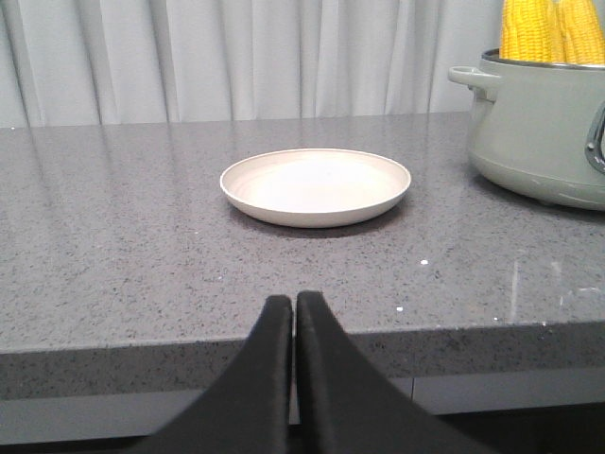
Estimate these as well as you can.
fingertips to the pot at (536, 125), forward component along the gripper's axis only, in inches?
About 12.4 inches.
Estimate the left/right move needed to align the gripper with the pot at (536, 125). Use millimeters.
223 millimeters to the right.
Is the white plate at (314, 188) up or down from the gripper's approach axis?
Down.
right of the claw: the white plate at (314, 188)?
Yes.
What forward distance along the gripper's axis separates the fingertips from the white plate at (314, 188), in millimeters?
About 381 millimeters.
